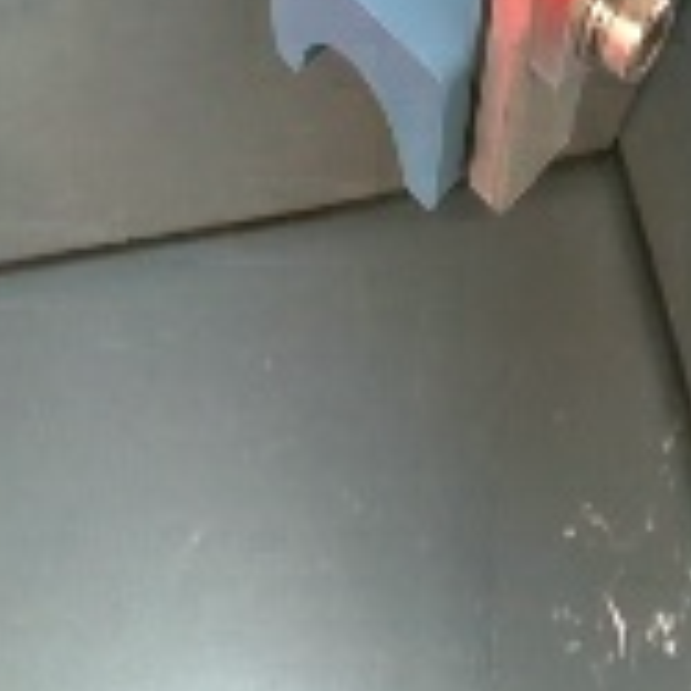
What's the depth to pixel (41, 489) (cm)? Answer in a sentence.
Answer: The camera is 30.6 cm from pixel (41, 489).
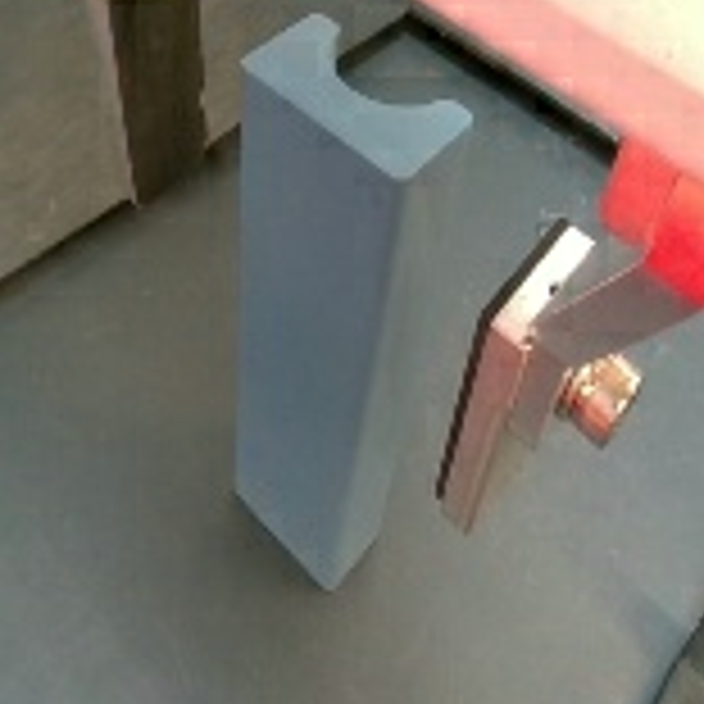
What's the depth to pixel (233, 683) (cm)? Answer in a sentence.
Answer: The camera is 17.1 cm from pixel (233, 683).
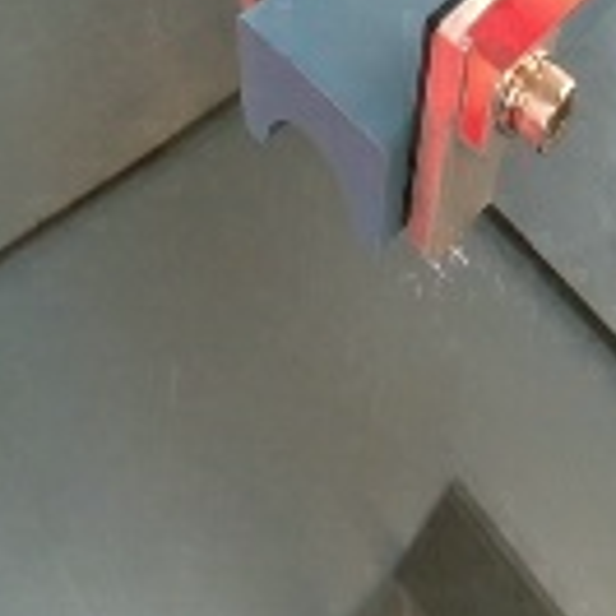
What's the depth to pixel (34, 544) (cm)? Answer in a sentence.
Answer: The camera is 29.8 cm from pixel (34, 544).
